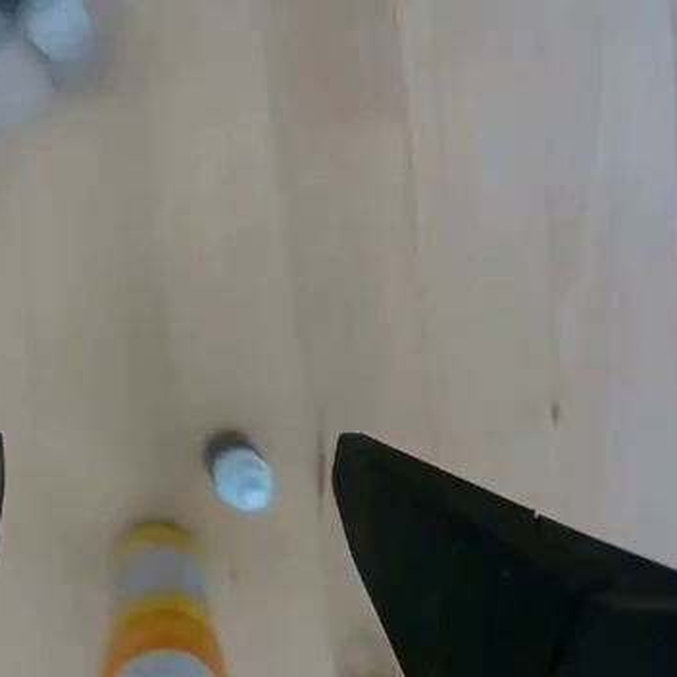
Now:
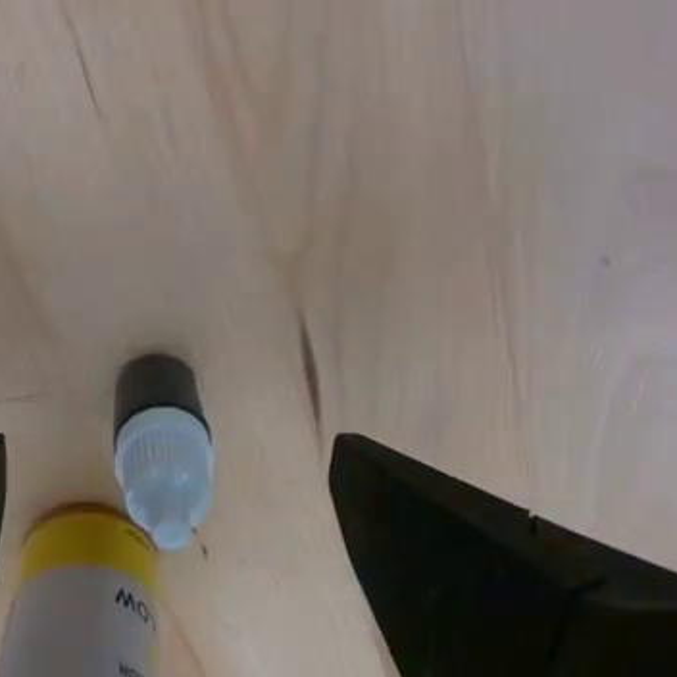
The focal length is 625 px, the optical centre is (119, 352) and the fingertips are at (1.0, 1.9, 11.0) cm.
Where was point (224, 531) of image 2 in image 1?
[251, 559]
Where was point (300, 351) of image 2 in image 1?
[317, 444]
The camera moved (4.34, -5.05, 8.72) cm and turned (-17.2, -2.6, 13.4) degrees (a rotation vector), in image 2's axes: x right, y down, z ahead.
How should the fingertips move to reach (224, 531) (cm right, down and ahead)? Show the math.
Same point in image 1: (251, 559)
Lens distortion: small
Corrected for the turn = (251, 559) rotated by (17.2, 2.6, -13.4) degrees = (296, 329)
Shift in y = 329 - 531 = -202 px
Pixels from centre = 329 - 352 = -23 px
Depth = (focal length · move down - pixels from centre · move ahead) / shift = (625 · (-5.05) - (-23) · 8.72) / (-202) = (-3156.25 - (-200.56)) / (-202) = -2955.69 / (-202) = 14.6 cm
Right of the camera = (x - centre x) · depth / focal length = (224 - 119) · 14.6 / 625 = 2.5 cm
Down from the camera = (y - centre y) · depth / focal length = (531 - 352) · 14.6 / 625 = 4.2 cm
Offset = (right, down, depth) - fingertips = (2.5, 4.2, 14.6) - (1.0, 1.9, 11.0) = (1.5, 2.3, 3.6) cm
Between the fingers? no
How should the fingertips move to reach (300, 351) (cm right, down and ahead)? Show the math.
Same point in image 1: (317, 444)
Lens distortion: small
Corrected for the turn = (317, 444) rotated by (17.2, 2.6, -13.4) degrees = (345, 203)
Shift in y = 203 - 351 = -148 px
Pixels from centre = 203 - 352 = -149 px
Depth = (focal length · move down - pixels from centre · move ahead) / shift = (625 · (-5.05) - (-149) · 8.72) / (-148) = (-3156.25 - (-1299.28)) / (-148) = -1856.97 / (-148) = 12.5 cm
Right of the camera = (x - centre x) · depth / focal length = (300 - 119) · 12.5 / 625 = 3.6 cm
Down from the camera = (y - centre y) · depth / focal length = (351 - 352) · 12.5 / 625 = 0.0 cm
Offset = (right, down, depth) - fingertips = (3.6, 0.0, 12.5) - (1.0, 1.9, 11.0) = (2.6, -1.9, 1.5) cm
Between the fingers? no
